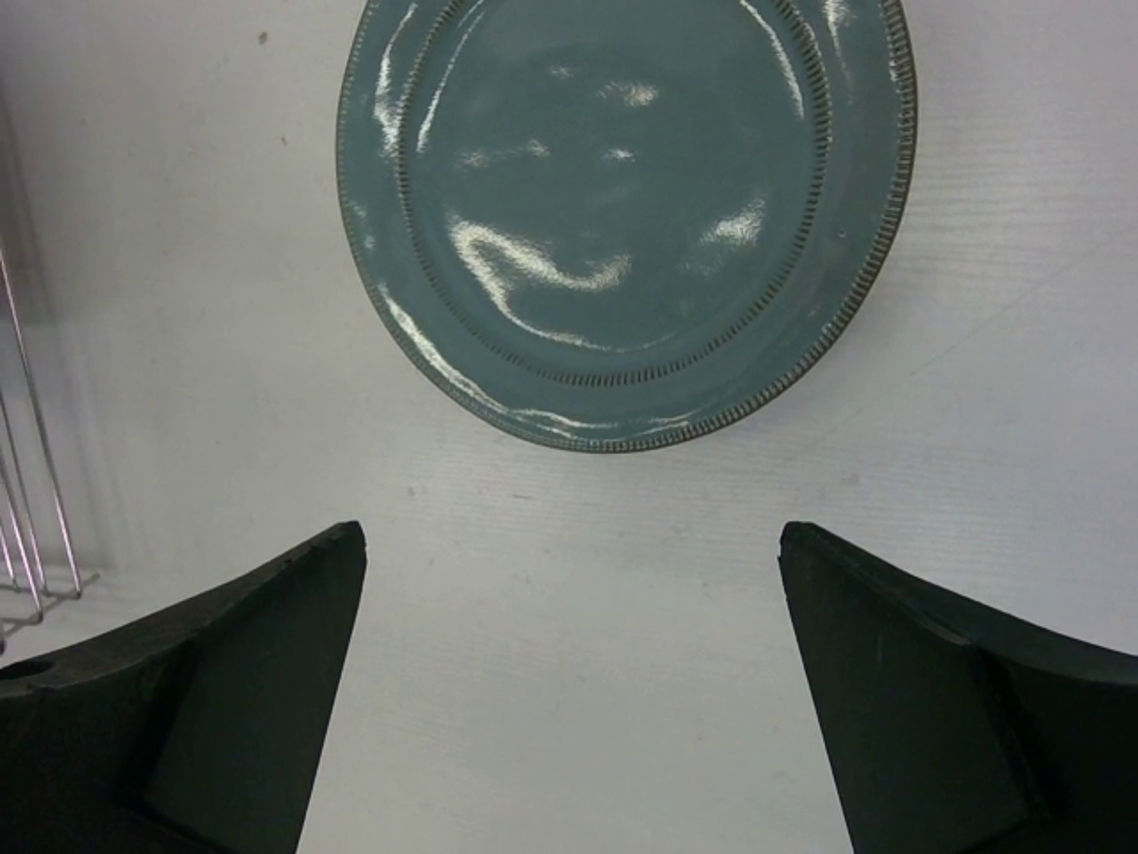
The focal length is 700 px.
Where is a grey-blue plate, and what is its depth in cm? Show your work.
Position in the image: (623, 209)
Opposite edges: (345, 225), (897, 225)
Apparent size = 897 - 345 = 552 px
True size ≈ 22.5 cm
Depth = focal length * true size / apparent size = 700 * 22.5 / 552 = 28.5 cm
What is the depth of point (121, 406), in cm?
41.2
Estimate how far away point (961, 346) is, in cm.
26.7
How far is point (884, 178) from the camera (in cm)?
23.0
